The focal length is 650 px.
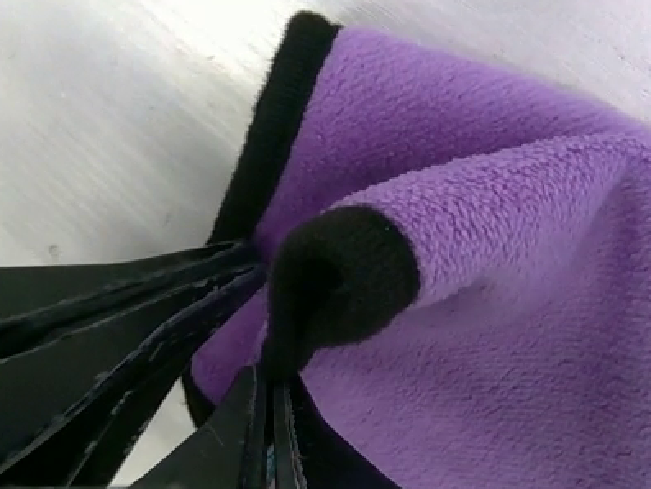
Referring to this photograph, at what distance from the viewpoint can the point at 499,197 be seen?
11.0cm

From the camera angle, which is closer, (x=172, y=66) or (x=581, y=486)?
(x=581, y=486)

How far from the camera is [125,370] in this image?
0.128m

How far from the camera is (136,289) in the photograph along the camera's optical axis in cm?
14.0

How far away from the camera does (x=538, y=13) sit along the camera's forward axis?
14.1cm

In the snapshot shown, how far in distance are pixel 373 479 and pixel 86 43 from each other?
5.70 inches

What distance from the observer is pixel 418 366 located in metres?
0.156

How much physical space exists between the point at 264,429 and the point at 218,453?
0.60 inches

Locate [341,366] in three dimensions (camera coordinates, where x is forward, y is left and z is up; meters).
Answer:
(0.164, -0.004, -0.031)

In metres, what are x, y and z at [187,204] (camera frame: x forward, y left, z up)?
(0.183, 0.039, 0.011)

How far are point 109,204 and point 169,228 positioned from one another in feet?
0.069

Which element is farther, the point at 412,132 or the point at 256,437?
the point at 412,132

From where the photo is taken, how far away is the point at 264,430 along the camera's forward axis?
0.102 meters

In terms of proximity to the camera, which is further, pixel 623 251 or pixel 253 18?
pixel 253 18

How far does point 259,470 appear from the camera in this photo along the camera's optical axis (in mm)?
88

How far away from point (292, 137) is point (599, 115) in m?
0.063

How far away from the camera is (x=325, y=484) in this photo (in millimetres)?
78
